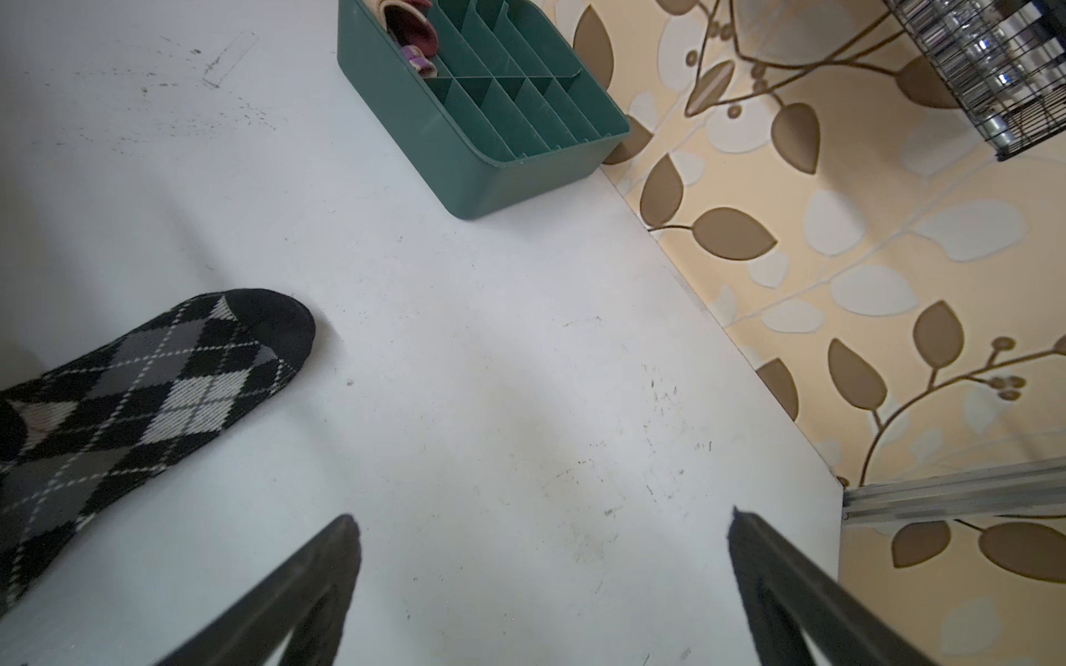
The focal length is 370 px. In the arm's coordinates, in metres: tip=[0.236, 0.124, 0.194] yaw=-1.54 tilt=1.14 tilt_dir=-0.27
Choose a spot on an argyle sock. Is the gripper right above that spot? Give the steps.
Argyle sock: at (209, 371)
Spot straight below the gripper: (374, 566)
Gap right in the picture ≈ -0.114 m
Gap up in the picture ≈ 0.090 m
Picture right, in the arm's axes = (cos(yaw), sin(yaw)) = (cos(-1.54), sin(-1.54)) = (0.031, -1.000)
Picture up, in the arm's axes = (-sin(yaw), cos(yaw)) = (1.000, 0.031)
Move = gap right · picture right + gap up · picture up = -0.114 · (0.031, -1.000) + 0.090 · (1.000, 0.031) = (0.086, 0.117) m
New position = tip + move = (0.236, 0.124) + (0.086, 0.117) = (0.322, 0.241) m
Distance to move = √(0.086² + 0.117²) = 0.145 m
Lined up (within 0.02 m)? 0.145 ≥ 0.02, so no
